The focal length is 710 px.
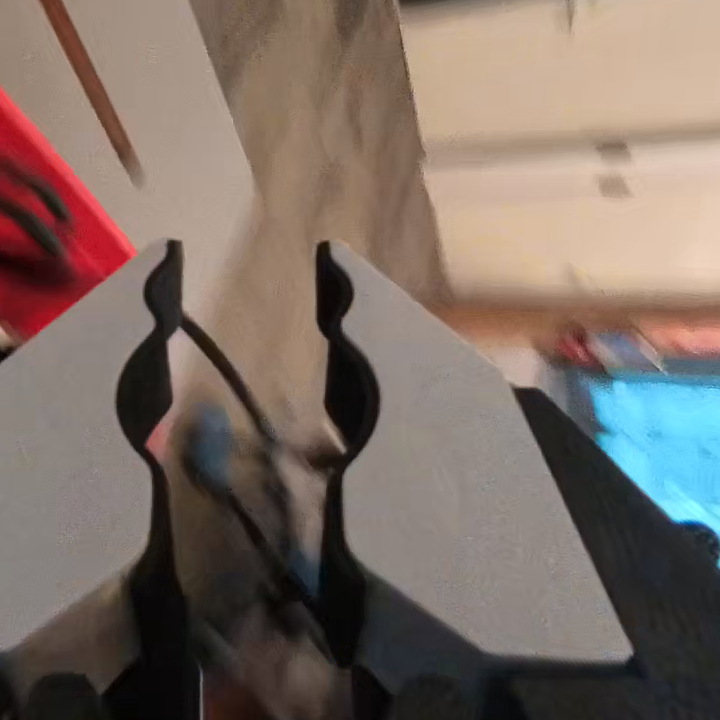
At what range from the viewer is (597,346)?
355.8cm

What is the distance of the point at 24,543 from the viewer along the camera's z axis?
7.1cm

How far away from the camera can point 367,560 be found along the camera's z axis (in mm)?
74

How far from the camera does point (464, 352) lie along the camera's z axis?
0.105m

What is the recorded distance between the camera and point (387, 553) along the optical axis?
0.075m

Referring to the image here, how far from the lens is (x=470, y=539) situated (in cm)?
7.8

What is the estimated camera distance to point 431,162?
4.627m
